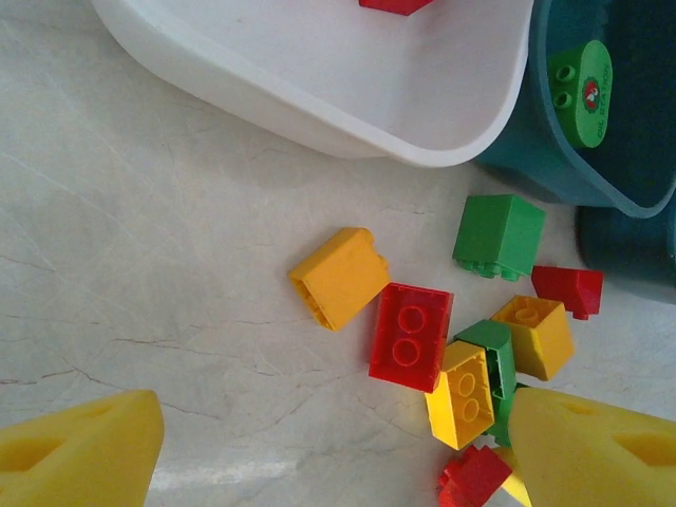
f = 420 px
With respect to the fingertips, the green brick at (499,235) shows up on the right side of the frame.
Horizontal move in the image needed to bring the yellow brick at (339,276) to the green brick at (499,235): right.
